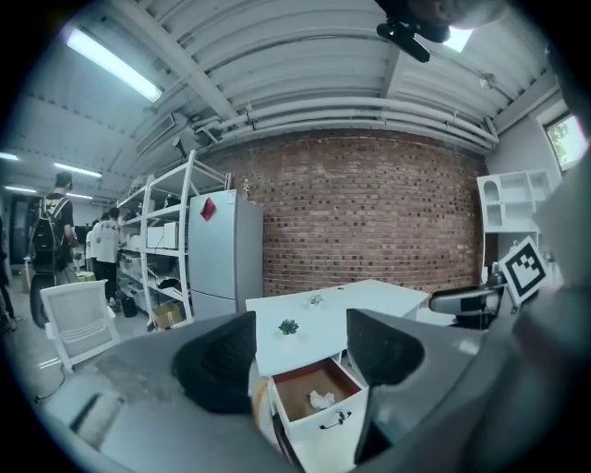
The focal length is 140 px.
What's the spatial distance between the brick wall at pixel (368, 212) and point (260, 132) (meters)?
Just about 1.535 meters.

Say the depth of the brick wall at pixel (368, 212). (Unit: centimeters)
130.0 centimeters.

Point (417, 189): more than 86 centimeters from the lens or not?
yes

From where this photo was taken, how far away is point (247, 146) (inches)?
Point (247, 146) sits about 62.5 inches away.

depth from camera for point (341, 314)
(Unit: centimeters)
The camera is 66.3 centimeters from point (341, 314).

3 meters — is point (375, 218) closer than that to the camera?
yes

